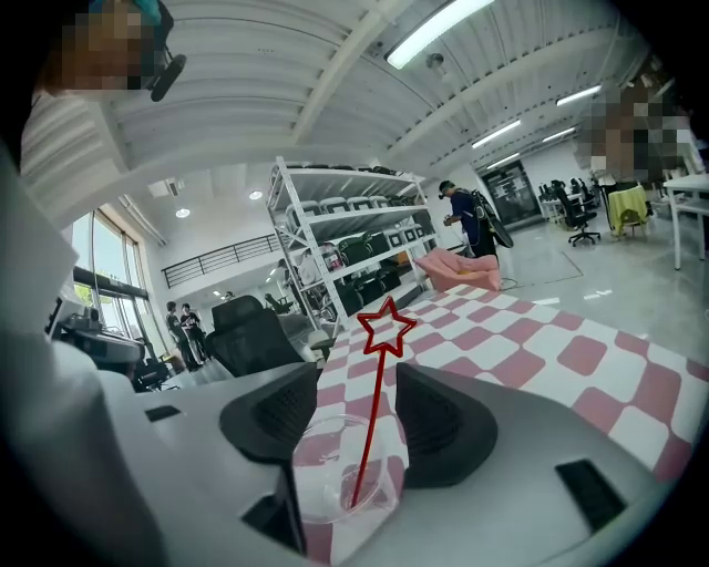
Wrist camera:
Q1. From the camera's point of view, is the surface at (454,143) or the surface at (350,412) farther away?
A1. the surface at (454,143)

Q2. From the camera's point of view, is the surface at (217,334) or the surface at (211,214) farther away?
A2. the surface at (211,214)

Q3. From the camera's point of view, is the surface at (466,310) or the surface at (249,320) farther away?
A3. the surface at (249,320)

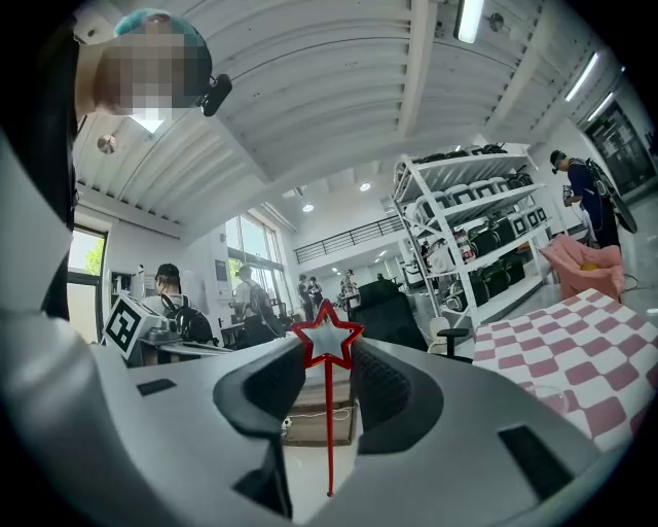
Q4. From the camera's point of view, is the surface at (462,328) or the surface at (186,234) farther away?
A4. the surface at (186,234)

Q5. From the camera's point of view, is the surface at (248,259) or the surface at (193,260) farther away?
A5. the surface at (248,259)

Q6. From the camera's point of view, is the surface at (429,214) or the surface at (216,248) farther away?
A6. the surface at (216,248)

